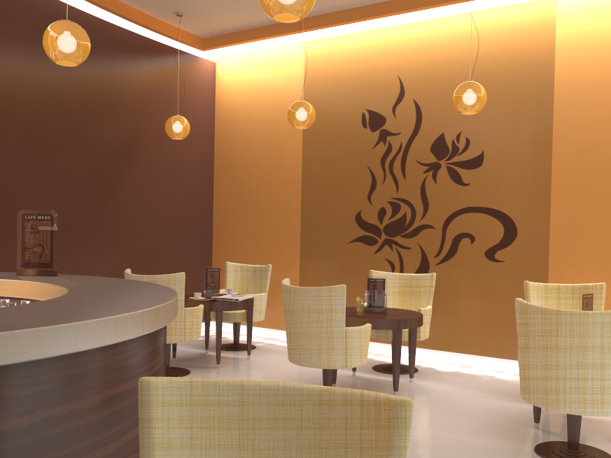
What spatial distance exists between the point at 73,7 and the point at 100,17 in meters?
0.59

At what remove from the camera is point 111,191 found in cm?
735

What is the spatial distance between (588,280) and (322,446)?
527cm

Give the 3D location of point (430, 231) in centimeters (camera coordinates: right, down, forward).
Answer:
(143, 2, 708)

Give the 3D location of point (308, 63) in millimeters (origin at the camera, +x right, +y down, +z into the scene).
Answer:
(37, -2126, 8052)

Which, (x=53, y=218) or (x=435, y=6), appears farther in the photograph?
(x=435, y=6)

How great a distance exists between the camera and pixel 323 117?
7911 mm

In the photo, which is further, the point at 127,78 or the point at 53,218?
the point at 127,78

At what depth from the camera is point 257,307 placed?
7249mm

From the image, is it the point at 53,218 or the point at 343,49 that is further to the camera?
the point at 343,49

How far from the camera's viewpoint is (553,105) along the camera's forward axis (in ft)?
20.9

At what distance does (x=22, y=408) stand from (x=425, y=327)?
4793 mm

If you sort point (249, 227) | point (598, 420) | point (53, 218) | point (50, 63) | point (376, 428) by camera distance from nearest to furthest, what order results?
point (376, 428) < point (53, 218) < point (598, 420) < point (50, 63) < point (249, 227)

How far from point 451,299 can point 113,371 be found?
17.1 feet

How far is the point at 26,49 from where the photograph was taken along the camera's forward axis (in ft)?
20.5

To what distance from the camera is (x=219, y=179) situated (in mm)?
8865

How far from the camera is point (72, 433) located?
6.88 ft

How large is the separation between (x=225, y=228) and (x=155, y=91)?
2072mm

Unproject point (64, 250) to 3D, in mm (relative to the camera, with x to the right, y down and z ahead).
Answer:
(-2599, 236, 6731)

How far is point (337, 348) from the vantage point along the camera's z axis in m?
4.80

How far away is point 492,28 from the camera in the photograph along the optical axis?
22.1 feet

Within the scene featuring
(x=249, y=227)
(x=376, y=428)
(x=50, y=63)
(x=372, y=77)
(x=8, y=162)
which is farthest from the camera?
(x=249, y=227)

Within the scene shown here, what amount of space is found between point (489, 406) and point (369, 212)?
9.97 feet
